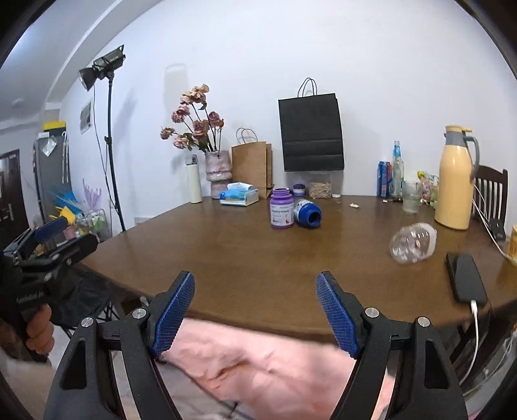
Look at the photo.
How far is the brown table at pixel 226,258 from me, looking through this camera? 383 millimetres
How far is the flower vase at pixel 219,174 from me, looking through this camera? 923 millimetres
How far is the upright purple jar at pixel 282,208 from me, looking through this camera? 499 millimetres
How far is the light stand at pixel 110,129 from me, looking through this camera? 813 millimetres
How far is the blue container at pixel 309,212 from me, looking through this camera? 474 millimetres
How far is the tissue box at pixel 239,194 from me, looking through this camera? 770 millimetres
